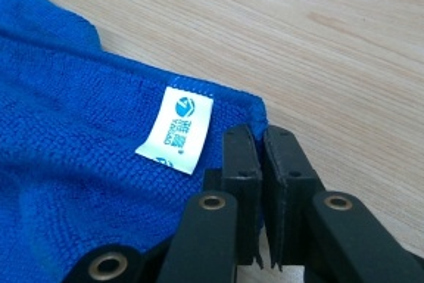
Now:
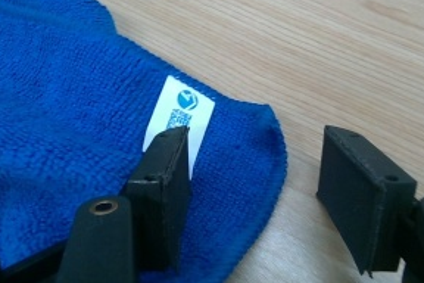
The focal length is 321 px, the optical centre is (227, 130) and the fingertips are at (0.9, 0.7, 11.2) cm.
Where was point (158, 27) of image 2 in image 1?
[130, 39]
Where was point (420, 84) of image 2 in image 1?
[348, 82]
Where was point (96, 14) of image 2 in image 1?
[87, 31]
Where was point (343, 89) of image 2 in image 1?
[283, 87]
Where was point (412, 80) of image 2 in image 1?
[343, 78]
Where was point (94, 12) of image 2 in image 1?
[85, 29]
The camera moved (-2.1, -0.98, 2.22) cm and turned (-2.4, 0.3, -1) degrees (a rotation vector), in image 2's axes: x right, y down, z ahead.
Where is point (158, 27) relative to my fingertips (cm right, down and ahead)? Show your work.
Same point in image 1: (130, 39)
Lens distortion: small
With the camera's turn undone = (130, 39) rotated by (2.4, -0.3, 1) degrees = (129, 22)
Shift in x = 129 - 158 = -29 px
Pixels from centre = 129 - 227 = -98 px
Depth = (focal length * move right - pixels from centre * move ahead) / shift = (321 * (-2.1) - (-98) * 2.22) / (-29) = (-674.1 - (-217.56)) / (-29) = -456.54 / (-29) = 15.7 cm
Right of the camera = (x - centre x) * depth / focal length = (158 - 227) * 15.7 / 321 = -3.4 cm
Down from the camera = (y - centre y) * depth / focal length = (27 - 130) * 15.7 / 321 = -5.0 cm
Offset = (right, down, depth) - fingertips = (-3.4, -5.0, 15.7) - (0.9, 0.7, 11.2) = (-4.3, -5.7, 4.5) cm
Would closing now pinch that exact spot? no
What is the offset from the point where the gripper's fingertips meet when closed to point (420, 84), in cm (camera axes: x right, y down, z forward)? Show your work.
Same point in image 1: (348, 82)
Lens distortion: small
With the camera's turn undone = (348, 82) rotated by (2.4, -0.3, 1) degrees = (348, 70)
Shift in x = 348 - 420 = -72 px
Pixels from centre = 348 - 227 = 121 px
Depth = (focal length * move right - pixels from centre * move ahead) / shift = (321 * (-2.1) - 121 * 2.22) / (-72) = (-674.1 - 268.62) / (-72) = -942.72 / (-72) = 13.1 cm
Right of the camera = (x - centre x) * depth / focal length = (420 - 227) * 13.1 / 321 = 7.9 cm
Down from the camera = (y - centre y) * depth / focal length = (84 - 130) * 13.1 / 321 = -1.9 cm
Offset = (right, down, depth) - fingertips = (7.9, -1.9, 13.1) - (0.9, 0.7, 11.2) = (7.0, -2.6, 1.9) cm
Would closing now pinch that exact spot? no
